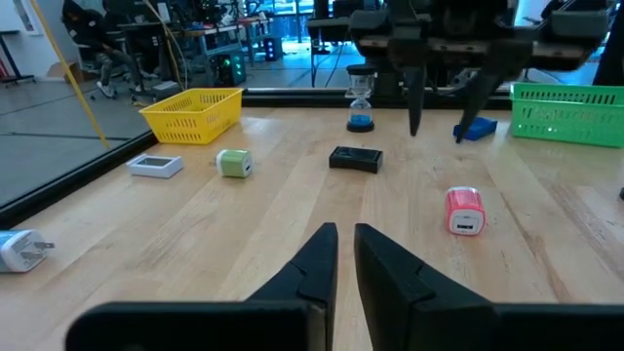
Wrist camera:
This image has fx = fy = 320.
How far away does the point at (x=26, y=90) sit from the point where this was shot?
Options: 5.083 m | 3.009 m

5.083 m

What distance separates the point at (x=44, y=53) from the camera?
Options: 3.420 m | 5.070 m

5.070 m

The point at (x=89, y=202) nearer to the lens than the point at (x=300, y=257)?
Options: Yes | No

No

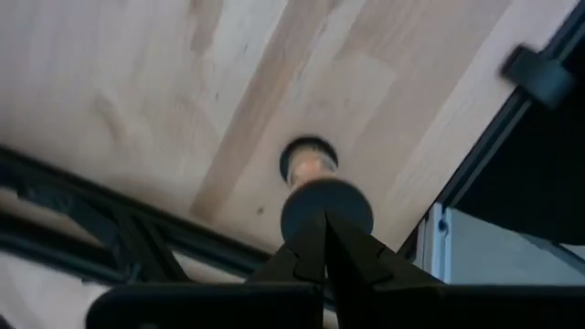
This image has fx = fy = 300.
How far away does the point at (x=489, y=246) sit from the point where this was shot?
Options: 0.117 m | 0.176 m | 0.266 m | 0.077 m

0.266 m

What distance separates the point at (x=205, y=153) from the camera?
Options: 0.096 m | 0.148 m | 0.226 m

0.226 m

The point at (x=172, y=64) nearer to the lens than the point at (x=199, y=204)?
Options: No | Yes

Yes

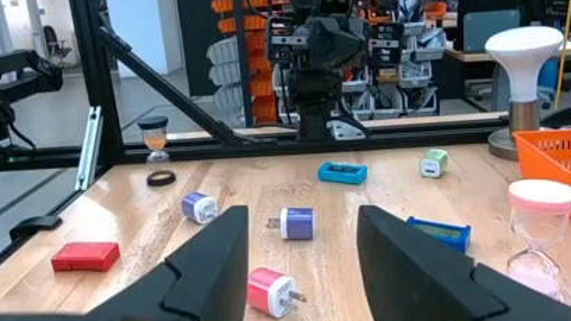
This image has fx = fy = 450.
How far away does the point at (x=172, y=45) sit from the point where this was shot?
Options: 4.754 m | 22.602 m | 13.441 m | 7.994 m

4.754 m

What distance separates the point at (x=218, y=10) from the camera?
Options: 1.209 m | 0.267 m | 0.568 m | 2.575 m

2.575 m

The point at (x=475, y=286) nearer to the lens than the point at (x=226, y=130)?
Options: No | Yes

Yes

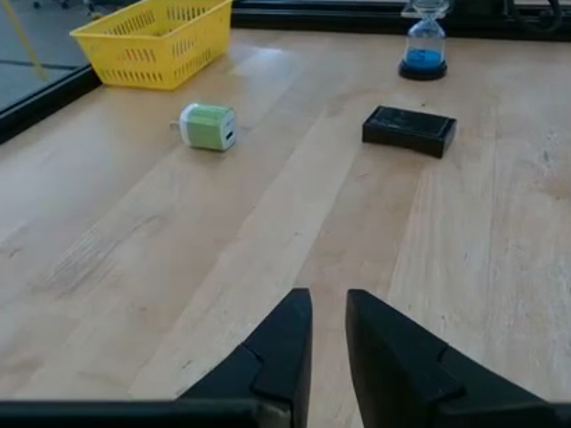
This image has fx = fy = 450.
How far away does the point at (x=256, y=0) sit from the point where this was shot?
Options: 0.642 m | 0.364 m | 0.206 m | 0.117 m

0.642 m

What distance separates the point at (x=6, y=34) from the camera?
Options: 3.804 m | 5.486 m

3.804 m

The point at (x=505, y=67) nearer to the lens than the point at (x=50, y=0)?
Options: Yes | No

Yes

